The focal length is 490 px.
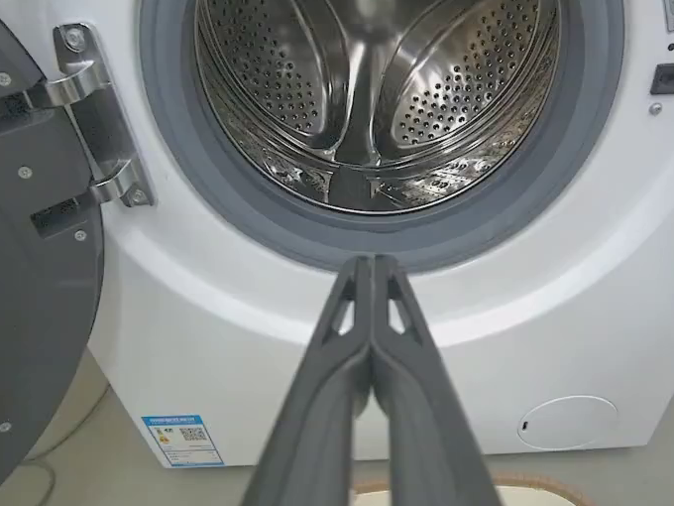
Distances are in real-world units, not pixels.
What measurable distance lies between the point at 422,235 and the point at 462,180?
7.1 centimetres

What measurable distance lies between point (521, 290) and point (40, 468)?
2.266ft

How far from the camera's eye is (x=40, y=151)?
0.321m

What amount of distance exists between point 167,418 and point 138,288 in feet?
0.644

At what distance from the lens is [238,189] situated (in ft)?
1.351

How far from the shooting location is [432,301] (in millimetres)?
459

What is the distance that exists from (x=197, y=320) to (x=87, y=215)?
14.9 centimetres

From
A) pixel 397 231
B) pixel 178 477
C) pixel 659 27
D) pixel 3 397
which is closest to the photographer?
pixel 659 27

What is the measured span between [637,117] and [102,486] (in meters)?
0.750

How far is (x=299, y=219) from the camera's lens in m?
0.461

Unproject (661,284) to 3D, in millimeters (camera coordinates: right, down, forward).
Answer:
(289, 29, 406)

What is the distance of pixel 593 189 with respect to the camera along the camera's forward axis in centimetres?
37.9

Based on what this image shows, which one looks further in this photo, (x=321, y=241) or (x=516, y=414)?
(x=516, y=414)

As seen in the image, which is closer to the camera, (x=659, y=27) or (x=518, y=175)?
(x=659, y=27)

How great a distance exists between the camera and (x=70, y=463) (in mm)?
701

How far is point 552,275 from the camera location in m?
0.430

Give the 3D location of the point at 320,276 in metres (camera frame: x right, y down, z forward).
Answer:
(-0.016, 0.022, 0.453)

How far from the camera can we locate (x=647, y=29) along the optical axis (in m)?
0.304

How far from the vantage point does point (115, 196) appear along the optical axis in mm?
377

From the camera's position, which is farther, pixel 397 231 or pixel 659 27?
pixel 397 231

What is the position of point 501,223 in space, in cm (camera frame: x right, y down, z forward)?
(13.9, -2.4, 40.3)

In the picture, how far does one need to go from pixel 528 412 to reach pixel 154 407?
1.370 feet

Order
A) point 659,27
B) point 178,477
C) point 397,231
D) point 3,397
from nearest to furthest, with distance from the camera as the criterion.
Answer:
point 659,27 < point 3,397 < point 397,231 < point 178,477
